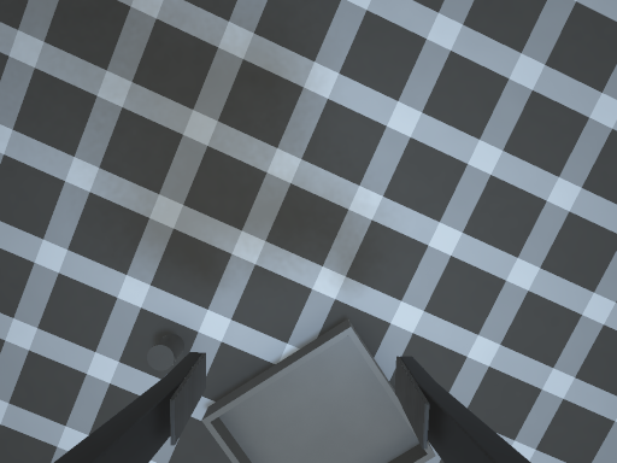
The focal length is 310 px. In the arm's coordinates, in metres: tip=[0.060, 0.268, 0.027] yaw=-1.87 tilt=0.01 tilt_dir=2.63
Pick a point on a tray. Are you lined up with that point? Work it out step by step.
Tray: pixel (317, 410)
Going straight down, the gripper lands at: (303, 303)
Offset right in the picture ≈ 0.011 m
Offset up in the picture ≈ -0.073 m
Picture right, in the arm's axes = (cos(yaw), sin(yaw)) = (cos(-1.87), sin(-1.87)) = (-0.295, -0.956)
Picture up, in the arm's axes = (-sin(yaw), cos(yaw)) = (0.956, -0.295)
Move = offset right × picture right + offset up × picture up = 0.011 × (-0.295, -0.956) + (-0.073) × (0.956, -0.295) = (-0.073, 0.011) m
Goal = tip + move = (0.060, 0.268) + (-0.073, 0.011) = (-0.013, 0.279) m
Length of the move = √((-0.073)² + 0.011²) = 0.074 m
Lined up (within 0.02 m)? 0.074 ≥ 0.02, so no
